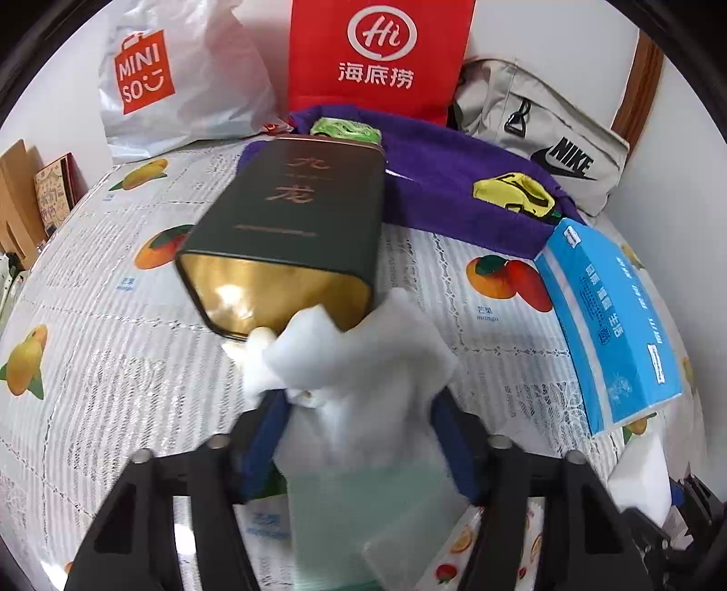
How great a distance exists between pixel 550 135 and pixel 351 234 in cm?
39.8

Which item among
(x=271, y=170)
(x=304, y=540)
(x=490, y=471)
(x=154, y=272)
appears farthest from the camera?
(x=154, y=272)

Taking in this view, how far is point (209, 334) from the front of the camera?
13.5 cm

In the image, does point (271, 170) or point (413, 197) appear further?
point (413, 197)

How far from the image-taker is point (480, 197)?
22.9 centimetres

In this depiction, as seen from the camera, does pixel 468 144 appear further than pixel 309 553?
Yes

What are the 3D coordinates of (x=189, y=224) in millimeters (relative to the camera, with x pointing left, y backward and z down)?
(133, -182, -72)

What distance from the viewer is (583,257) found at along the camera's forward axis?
0.149 m

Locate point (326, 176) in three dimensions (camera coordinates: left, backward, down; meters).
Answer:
(0.015, -0.120, -0.066)

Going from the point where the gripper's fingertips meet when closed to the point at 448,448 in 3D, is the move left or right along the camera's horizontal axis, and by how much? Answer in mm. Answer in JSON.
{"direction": "right", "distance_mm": 29}

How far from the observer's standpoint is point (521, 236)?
0.195 m

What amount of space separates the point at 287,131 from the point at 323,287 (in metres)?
0.338

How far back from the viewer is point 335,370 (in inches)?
3.67

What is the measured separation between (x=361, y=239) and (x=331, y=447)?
0.256 ft

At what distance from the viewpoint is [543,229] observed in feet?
0.610

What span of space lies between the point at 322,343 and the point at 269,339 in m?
0.035

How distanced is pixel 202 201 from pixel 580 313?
12.26 inches

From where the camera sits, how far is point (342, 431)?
3.80 inches

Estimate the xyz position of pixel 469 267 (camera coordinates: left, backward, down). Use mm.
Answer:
(-81, -192, -36)

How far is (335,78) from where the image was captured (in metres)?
0.262

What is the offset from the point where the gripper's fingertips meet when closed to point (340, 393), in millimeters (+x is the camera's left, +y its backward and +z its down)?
(6, 34, -7)

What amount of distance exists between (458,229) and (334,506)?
0.658ft

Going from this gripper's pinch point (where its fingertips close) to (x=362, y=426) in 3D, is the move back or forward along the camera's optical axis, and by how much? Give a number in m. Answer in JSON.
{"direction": "back", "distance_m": 0.034}

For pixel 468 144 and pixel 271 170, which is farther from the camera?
pixel 468 144

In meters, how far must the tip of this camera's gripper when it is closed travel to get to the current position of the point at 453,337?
0.065

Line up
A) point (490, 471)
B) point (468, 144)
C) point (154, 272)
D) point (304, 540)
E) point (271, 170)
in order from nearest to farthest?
point (490, 471) < point (304, 540) < point (271, 170) < point (154, 272) < point (468, 144)

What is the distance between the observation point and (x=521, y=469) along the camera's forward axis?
0.058 meters
